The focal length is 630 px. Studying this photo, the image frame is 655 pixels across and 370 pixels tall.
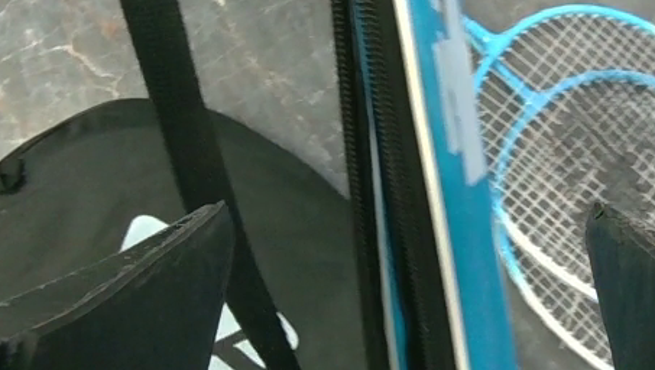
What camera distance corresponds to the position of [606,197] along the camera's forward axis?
1.340 ft

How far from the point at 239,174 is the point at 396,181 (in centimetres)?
24.9

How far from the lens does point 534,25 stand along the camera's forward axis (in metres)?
0.420

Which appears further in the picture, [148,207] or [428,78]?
[148,207]

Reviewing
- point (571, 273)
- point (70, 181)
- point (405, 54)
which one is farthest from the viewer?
point (571, 273)

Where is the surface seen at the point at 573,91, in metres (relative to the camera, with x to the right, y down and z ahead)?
(0.173, -0.065, 0.417)

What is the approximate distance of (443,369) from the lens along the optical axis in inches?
5.60

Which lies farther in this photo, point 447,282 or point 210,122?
point 210,122

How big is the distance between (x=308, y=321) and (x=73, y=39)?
0.238m

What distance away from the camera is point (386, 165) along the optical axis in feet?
0.468

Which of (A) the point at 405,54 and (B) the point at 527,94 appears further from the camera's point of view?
(B) the point at 527,94

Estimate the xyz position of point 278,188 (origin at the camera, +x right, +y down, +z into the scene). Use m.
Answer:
(-0.027, 0.002, 0.381)

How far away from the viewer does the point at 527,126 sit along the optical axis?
1.358 ft

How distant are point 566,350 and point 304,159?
21.2 cm

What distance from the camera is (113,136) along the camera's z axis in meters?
0.378

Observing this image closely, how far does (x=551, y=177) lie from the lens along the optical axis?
1.349ft

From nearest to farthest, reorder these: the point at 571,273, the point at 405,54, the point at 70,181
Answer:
the point at 405,54 < the point at 70,181 < the point at 571,273

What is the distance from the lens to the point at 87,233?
36.2cm

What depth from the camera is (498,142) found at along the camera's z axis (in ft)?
1.352

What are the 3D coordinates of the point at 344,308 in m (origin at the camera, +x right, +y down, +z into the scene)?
(0.011, 0.070, 0.361)

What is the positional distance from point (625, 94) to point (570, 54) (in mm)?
50

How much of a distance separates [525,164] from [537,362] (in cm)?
13.0

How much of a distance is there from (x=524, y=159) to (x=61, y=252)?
0.284 m
